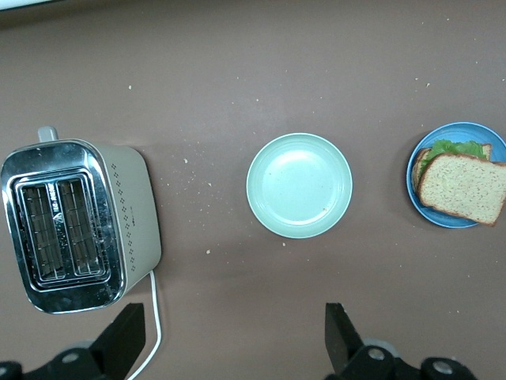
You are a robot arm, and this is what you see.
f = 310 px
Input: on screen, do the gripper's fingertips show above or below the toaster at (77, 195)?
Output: Below
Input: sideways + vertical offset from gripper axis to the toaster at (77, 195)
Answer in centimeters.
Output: Left 25.6 centimeters, up 3.3 centimeters
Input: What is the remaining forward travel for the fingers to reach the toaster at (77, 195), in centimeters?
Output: 29.5 centimeters
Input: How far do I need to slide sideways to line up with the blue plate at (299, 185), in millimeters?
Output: Right 94 millimeters
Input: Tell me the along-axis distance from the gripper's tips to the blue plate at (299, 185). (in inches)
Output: 17.2 inches
